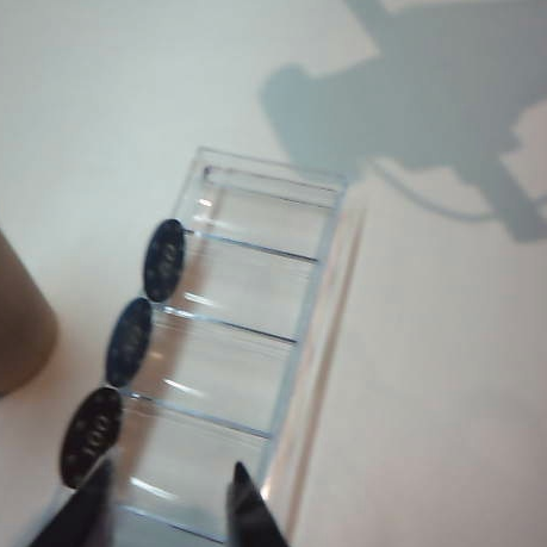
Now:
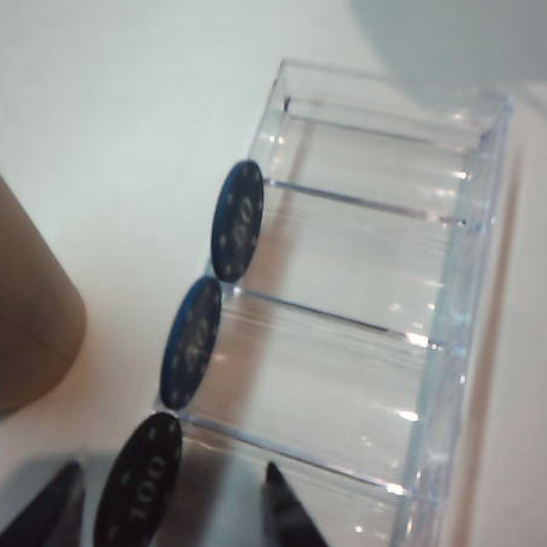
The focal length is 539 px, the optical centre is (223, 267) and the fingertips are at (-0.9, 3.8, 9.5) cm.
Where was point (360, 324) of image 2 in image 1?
[247, 330]
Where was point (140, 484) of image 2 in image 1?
[91, 433]
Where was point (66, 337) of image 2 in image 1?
[42, 339]
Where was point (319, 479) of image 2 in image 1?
[215, 432]
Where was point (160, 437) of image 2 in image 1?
[104, 403]
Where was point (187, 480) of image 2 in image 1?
[125, 436]
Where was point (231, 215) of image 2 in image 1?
[157, 256]
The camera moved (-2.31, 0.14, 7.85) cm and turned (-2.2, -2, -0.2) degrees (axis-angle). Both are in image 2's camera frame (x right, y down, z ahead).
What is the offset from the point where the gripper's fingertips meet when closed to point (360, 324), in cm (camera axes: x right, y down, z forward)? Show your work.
Match in image 1: (247, 330)
Lens distortion: small
Without the rotation = (247, 330) rotated by (2.2, 2, 0.2) degrees = (266, 309)
Disparity in x = 266 − 360 = -94 px
Pixels from centre = 266 − 223 = 43 px
Depth = (focal length × move right − pixels from centre × move ahead) ÷ disparity = (539 × (-2.31) − 43 × 7.85) ÷ (-94) = (-1245.09 − 337.55) ÷ (-94) = -1582.64 ÷ (-94) = 16.8 cm
Right of the camera = (x − centre x) × depth ÷ focal length = (360 − 223) × 16.8 ÷ 539 = 4.3 cm
Down from the camera = (y − centre y) × depth ÷ focal length = (324 − 267) × 16.8 ÷ 539 = 1.8 cm
Offset = (right, down, depth) − fingertips = (4.3, 1.8, 16.8) − (-0.9, 3.8, 9.5) = (5.2, -2.0, 7.3) cm
If I closed now, would that point be between the fingertips? no
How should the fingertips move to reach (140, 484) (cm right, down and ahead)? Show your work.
Match in image 1: (91, 433)
Lens distortion: small
Without the rotation = (91, 433) rotated by (2.2, 2, 0.2) degrees = (112, 409)
Disparity in y = 409 − 484 = -75 px
Pixels from centre = 409 − 267 = 142 px
Depth = (focal length × move down − pixels from centre × move ahead) ÷ disparity = (539 × 0.14 − 142 × 7.85) ÷ (-75) = (75.46 − 1114.7) ÷ (-75) = -1039.24 ÷ (-75) = 13.9 cm
Right of the camera = (x − centre x) × depth ÷ focal length = (140 − 223) × 13.9 ÷ 539 = -2.1 cm
Down from the camera = (y − centre y) × depth ÷ focal length = (484 − 267) × 13.9 ÷ 539 = 5.6 cm
Offset = (right, down, depth) − fingertips = (-2.1, 5.6, 13.9) − (-0.9, 3.8, 9.5) = (-1.2, 1.8, 4.4) cm
If I closed now, would that point be between the fingertips? no
